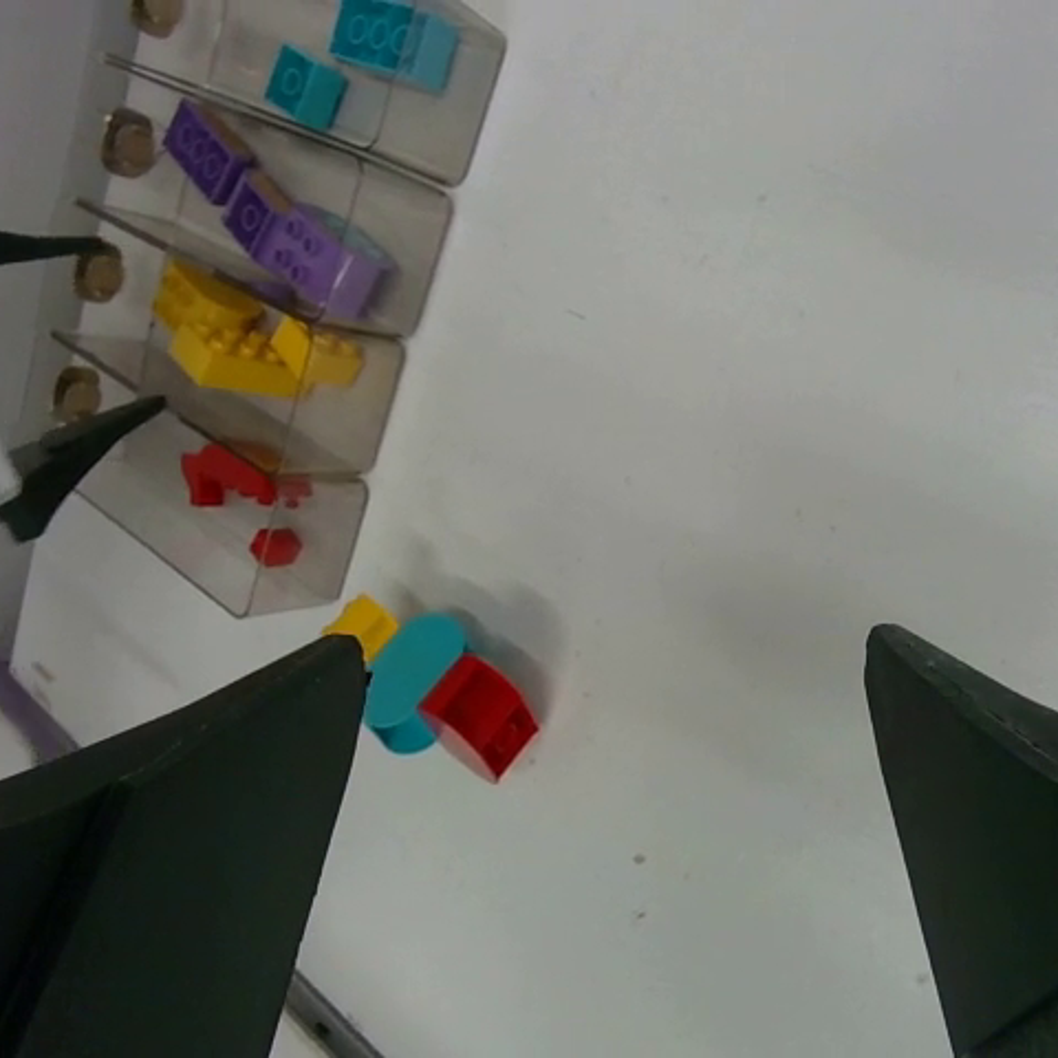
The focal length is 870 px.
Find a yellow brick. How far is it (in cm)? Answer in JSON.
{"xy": [318, 358], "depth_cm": 41.0}
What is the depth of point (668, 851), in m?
0.391
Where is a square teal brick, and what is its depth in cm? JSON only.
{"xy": [309, 89], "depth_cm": 45.0}
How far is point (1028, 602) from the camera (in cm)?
31.3
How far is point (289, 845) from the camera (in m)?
0.118
